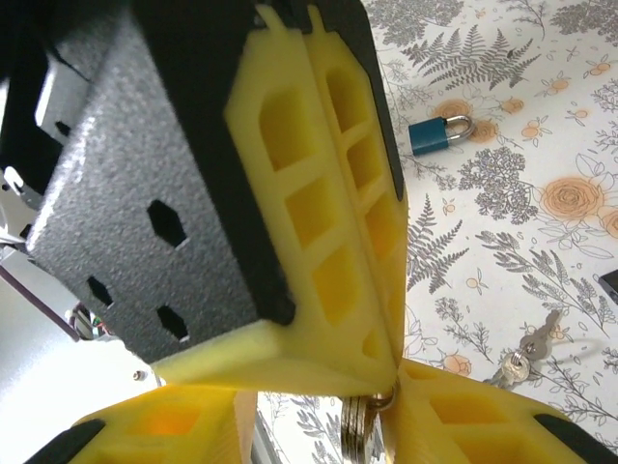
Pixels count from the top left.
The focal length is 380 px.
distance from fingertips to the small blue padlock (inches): 12.9
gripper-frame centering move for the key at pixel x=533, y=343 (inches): 6.0 right, 4.1 down
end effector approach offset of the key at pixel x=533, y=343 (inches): 5.0
